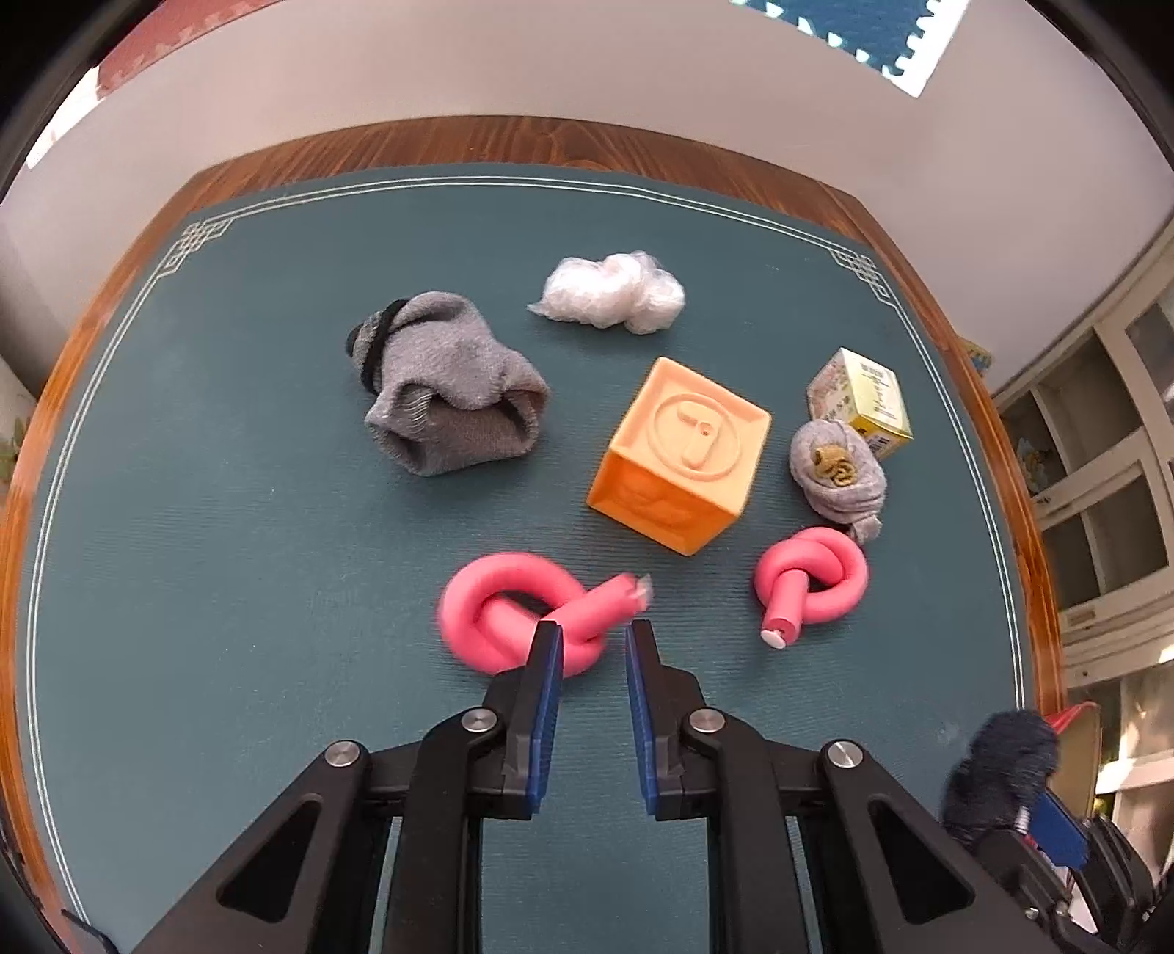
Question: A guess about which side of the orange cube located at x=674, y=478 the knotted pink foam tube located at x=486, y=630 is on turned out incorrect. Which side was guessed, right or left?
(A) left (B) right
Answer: B

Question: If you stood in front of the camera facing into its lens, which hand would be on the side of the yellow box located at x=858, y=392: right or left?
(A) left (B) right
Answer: A

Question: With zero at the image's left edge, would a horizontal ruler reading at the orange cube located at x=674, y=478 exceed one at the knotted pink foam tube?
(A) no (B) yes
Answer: B

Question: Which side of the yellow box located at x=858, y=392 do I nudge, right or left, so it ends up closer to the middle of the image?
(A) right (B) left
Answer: A

